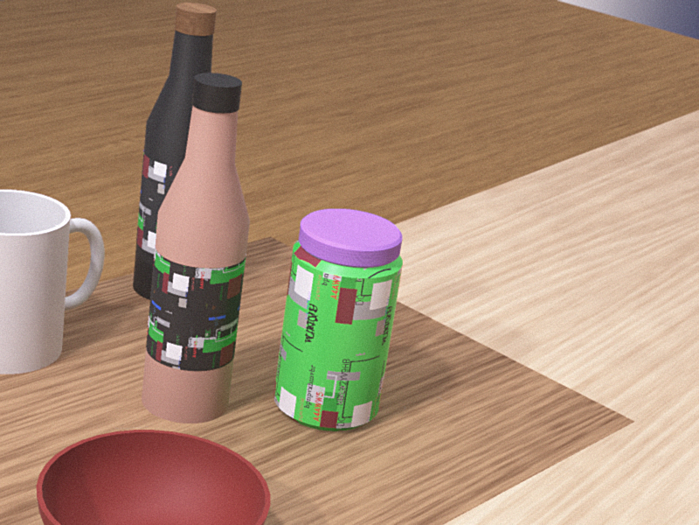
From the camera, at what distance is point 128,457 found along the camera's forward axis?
827 millimetres

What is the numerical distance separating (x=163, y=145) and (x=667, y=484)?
0.44m

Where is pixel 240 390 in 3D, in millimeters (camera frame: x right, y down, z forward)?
(-77, 91, 984)

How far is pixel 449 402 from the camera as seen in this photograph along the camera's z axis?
1010mm

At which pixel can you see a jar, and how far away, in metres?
(338, 318), 0.909 metres

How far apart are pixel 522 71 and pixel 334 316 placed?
12.258 feet

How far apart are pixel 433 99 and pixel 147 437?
333.9 cm

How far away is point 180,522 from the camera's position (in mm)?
818

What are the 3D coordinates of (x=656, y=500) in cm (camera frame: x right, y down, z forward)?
(20.5, 15.9, 92.5)

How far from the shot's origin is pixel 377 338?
926 mm

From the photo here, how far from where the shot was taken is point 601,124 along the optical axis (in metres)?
4.09

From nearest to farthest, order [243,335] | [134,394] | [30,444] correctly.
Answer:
[30,444]
[134,394]
[243,335]

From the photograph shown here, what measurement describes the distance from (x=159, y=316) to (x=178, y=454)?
11.4cm

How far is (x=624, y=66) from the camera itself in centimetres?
479.1

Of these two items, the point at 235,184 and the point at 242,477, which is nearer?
the point at 242,477

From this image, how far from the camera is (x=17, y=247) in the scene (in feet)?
3.03

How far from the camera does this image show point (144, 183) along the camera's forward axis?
1072 mm

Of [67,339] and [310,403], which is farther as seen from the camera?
[67,339]
